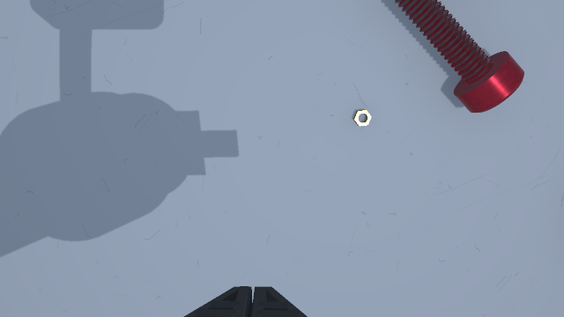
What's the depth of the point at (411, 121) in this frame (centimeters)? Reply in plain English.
From the lens, the point at (411, 121) is about 30.3 centimeters away.
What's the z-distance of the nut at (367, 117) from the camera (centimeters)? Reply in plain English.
Along the camera's viewing axis, the nut at (367, 117) is 29.8 centimeters out.
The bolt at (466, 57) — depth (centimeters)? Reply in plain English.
In camera coordinates, the bolt at (466, 57) has a depth of 27.2 centimeters.
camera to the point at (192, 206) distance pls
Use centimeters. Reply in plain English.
In this image, the depth of the point at (192, 206) is roughly 30.3 centimeters.
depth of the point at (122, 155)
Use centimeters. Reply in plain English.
Seen from the camera, the point at (122, 155) lies at a depth of 29.5 centimeters.
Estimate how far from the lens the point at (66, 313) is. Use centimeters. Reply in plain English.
The camera sees the point at (66, 313) at a depth of 30.8 centimeters.
